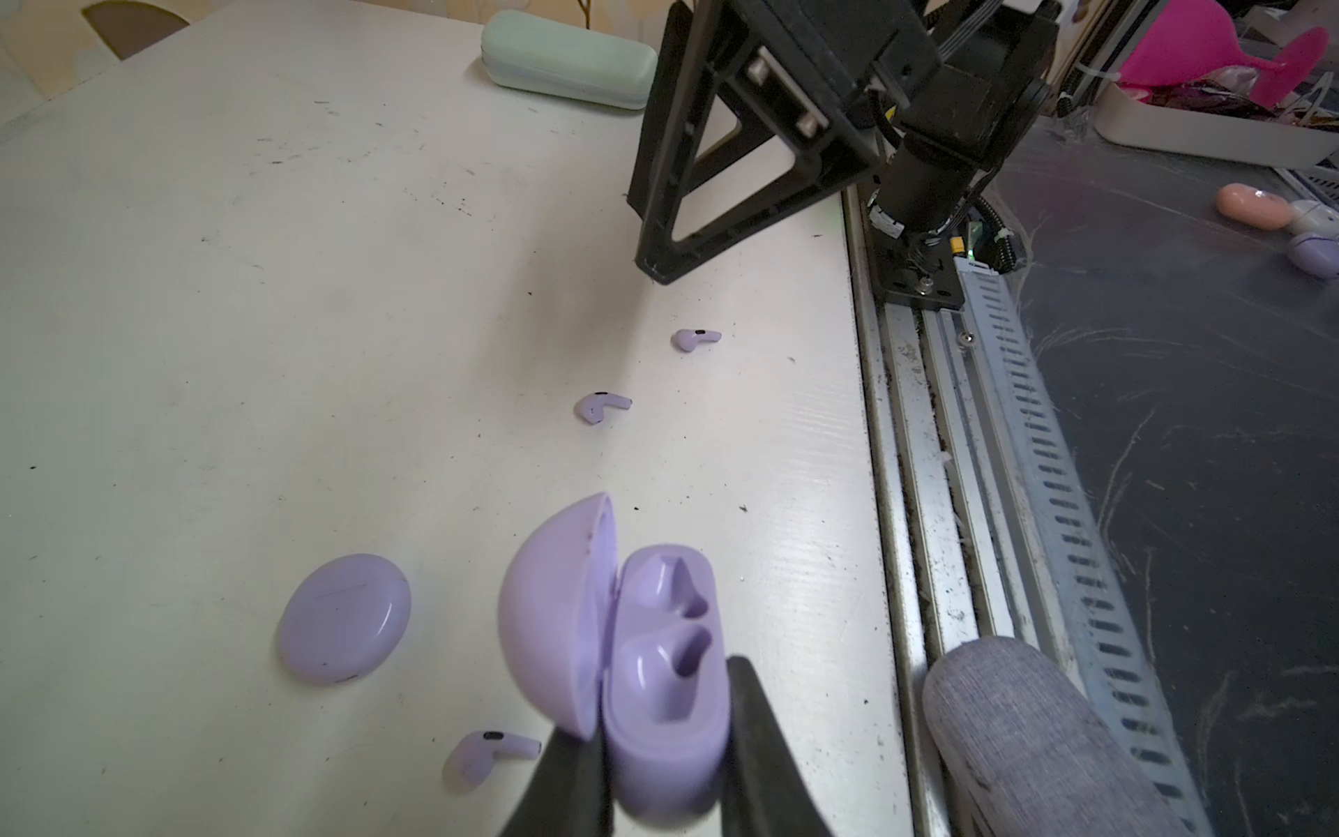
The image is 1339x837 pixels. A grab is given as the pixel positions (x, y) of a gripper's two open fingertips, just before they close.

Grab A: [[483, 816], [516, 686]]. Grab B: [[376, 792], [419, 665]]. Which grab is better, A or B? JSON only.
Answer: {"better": "A", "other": "misses"}

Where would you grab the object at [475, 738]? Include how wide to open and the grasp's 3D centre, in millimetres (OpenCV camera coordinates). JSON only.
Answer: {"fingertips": [[493, 797], [508, 700]], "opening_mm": 32, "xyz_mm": [-70, 129, 195]}

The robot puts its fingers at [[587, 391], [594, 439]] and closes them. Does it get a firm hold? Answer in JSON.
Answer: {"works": true}

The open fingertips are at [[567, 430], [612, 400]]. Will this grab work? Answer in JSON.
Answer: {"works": false, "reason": "finger_hits_object"}

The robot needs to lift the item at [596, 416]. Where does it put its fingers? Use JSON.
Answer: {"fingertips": [[596, 389], [615, 435]]}

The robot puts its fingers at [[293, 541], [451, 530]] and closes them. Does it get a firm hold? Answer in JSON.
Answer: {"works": false, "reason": "misses"}

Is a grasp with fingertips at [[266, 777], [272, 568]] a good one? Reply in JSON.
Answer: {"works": false, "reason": "slips"}

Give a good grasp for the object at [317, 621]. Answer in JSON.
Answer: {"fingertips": [[293, 711], [410, 544]]}

